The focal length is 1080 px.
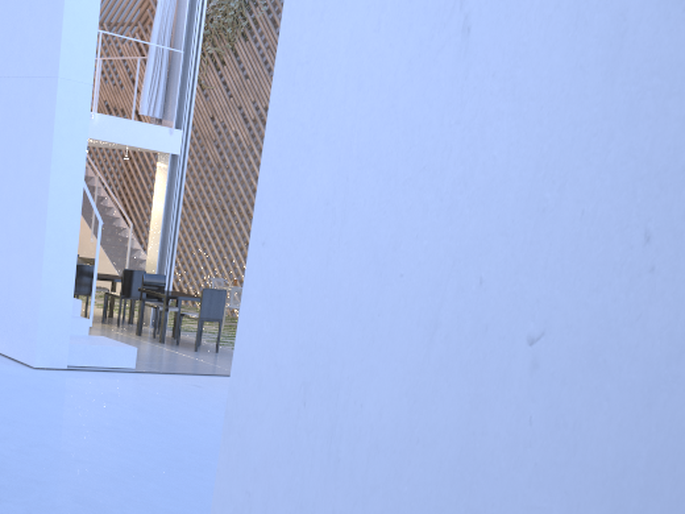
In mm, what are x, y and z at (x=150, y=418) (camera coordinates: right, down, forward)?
(-846, 686, 4816)

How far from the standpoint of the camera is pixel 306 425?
1.07 m

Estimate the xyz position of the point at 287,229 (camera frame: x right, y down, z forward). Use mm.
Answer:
(-54, -23, 1123)

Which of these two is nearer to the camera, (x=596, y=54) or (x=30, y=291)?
(x=596, y=54)

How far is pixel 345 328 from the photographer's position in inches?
41.3

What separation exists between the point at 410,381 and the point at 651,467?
247 mm

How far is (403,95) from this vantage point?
3.38 ft

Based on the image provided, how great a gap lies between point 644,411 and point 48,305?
5.14 m

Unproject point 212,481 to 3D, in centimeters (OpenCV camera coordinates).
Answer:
(-45, 77, 382)

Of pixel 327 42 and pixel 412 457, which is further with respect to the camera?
pixel 327 42

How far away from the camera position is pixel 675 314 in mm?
808

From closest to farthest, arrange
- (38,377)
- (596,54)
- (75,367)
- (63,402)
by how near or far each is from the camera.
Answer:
(596,54)
(63,402)
(38,377)
(75,367)

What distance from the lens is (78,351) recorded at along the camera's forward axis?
586cm

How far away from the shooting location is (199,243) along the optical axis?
10696 mm

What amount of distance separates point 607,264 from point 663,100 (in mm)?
110

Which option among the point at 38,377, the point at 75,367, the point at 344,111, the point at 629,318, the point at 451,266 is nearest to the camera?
the point at 629,318

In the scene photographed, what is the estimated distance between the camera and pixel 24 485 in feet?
11.0

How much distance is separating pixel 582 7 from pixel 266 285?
1.29ft

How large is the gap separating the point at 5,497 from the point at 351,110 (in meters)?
2.47

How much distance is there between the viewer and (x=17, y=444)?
389 cm

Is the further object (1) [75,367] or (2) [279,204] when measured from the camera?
(1) [75,367]

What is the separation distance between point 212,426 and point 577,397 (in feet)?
13.6

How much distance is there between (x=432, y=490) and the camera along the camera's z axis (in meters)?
0.94
